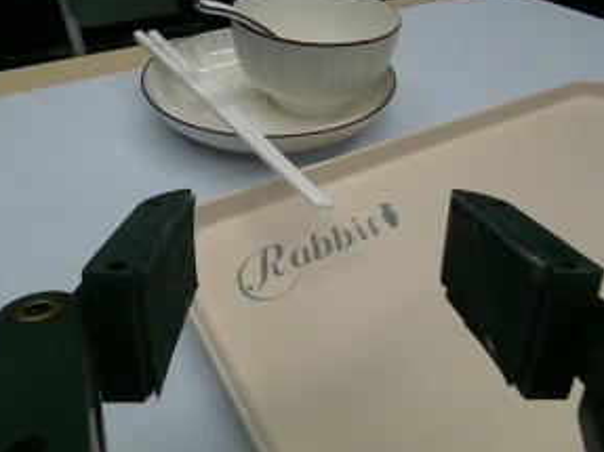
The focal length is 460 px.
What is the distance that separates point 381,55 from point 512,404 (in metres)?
0.210

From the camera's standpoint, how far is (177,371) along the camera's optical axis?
19.0 centimetres

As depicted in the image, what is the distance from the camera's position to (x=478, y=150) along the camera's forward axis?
12.37 inches

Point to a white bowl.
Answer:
(316, 38)

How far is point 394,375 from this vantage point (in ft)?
0.624

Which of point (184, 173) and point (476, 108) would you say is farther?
point (476, 108)

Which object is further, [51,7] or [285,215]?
[51,7]

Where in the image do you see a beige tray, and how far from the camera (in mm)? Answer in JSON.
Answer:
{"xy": [497, 160], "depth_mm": 307}

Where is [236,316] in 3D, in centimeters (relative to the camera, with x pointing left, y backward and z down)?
(3.0, -20.7, 4.1)

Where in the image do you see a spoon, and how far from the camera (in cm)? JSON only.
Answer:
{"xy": [226, 9], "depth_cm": 26.0}

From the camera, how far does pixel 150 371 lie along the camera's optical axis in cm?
8.0

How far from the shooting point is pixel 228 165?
296mm

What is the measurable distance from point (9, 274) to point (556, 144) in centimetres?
35.0

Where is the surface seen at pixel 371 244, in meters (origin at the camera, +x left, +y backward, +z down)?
(-0.037, -0.245, 0.010)

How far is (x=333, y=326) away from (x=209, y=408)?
0.063m

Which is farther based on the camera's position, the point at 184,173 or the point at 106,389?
the point at 184,173

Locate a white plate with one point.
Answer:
(184, 97)

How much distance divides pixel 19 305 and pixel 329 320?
151 millimetres

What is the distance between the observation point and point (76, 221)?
9.87 inches

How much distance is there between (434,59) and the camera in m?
0.427

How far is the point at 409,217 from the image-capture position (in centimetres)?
26.2
